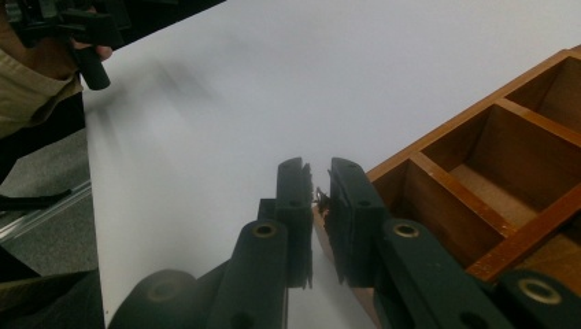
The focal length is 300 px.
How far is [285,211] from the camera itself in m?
0.08

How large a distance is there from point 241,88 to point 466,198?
0.821 feet

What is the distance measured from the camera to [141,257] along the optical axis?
8.67 inches

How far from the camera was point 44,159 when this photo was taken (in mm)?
1522

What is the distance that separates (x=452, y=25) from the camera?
30.9 cm

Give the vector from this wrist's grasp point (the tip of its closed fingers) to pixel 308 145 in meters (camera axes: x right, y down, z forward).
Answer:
(0.007, -0.022, 0.138)

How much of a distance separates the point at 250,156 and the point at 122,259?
4.93 inches

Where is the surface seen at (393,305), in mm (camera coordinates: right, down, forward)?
(22, 30, 63)

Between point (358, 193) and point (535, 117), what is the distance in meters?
0.14

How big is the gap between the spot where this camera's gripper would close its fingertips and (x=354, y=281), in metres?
0.04

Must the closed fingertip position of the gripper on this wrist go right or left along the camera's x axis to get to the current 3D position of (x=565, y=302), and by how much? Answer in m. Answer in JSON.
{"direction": "right", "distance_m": 0.037}

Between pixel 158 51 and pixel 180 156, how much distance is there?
0.775 feet

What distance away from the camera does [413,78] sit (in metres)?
0.27

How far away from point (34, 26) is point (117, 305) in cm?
21.3

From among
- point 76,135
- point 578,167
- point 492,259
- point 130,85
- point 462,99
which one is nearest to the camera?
point 492,259

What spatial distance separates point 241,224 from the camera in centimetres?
21.8

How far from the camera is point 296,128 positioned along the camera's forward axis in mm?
267

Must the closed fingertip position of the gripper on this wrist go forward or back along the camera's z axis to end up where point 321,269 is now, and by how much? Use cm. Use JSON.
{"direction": "forward", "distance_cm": 7.2}

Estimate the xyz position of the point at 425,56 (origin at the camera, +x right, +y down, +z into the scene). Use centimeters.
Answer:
(13.1, -10.4, 28.7)

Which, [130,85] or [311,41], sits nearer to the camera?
[311,41]

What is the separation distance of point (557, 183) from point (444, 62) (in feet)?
0.51

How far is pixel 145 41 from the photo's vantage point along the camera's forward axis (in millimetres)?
464

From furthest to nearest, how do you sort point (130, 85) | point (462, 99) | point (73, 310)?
point (130, 85), point (73, 310), point (462, 99)

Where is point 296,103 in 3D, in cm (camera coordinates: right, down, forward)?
(0.6, -5.9, 28.9)

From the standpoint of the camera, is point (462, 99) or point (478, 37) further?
point (478, 37)

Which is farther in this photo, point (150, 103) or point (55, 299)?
point (55, 299)

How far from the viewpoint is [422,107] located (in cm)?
24.8
